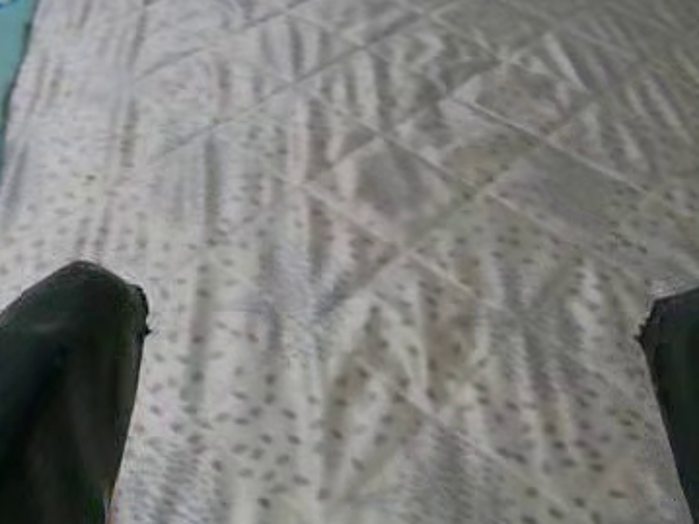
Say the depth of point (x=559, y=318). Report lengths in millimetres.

That's 541 mm.

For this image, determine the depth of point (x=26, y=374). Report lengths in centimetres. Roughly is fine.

Estimated at 7 cm.

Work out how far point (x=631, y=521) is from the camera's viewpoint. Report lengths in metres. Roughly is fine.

Around 0.44 m.

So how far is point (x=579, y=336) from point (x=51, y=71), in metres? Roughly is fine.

approx 0.48 m

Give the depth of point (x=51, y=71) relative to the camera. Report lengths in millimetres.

Around 668 mm.

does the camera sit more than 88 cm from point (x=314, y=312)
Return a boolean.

False

